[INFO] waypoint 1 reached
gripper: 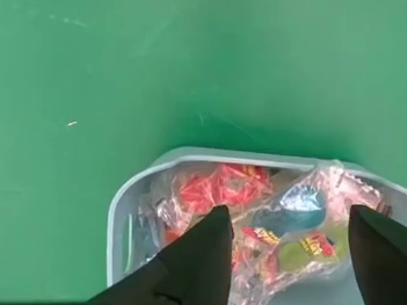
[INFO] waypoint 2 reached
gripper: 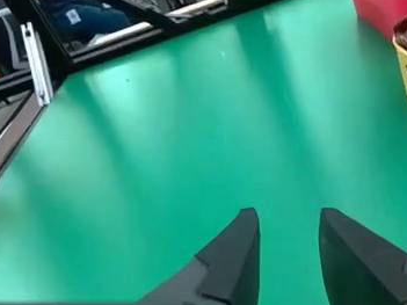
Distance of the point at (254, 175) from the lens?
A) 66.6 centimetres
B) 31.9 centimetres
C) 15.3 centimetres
B
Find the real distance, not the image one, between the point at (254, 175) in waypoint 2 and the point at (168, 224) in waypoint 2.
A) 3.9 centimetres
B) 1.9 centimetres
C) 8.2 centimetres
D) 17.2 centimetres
C
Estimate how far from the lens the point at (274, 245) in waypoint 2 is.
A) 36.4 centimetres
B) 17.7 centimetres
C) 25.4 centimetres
C
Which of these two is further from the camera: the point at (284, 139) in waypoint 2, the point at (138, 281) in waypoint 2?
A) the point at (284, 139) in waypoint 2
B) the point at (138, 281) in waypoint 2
A
